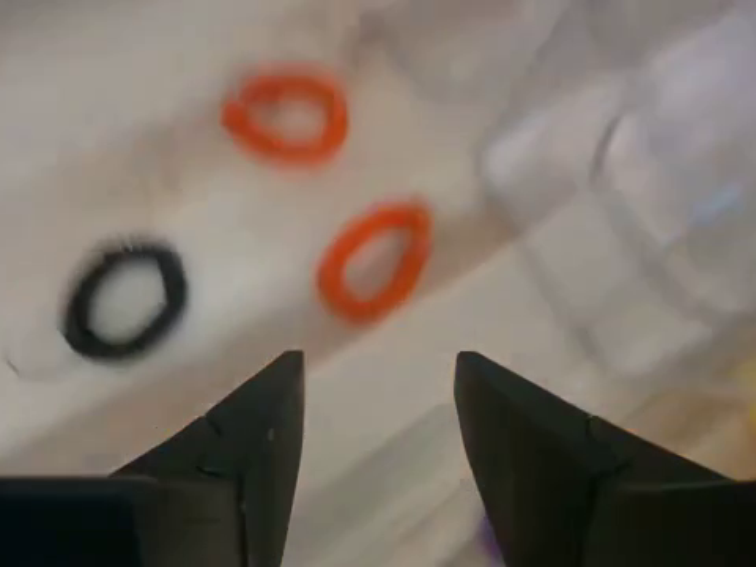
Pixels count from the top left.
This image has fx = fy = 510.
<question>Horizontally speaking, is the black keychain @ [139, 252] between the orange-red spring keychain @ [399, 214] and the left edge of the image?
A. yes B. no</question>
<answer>A</answer>
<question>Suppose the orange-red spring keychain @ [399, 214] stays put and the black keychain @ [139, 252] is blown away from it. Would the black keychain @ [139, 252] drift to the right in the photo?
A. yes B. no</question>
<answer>B</answer>
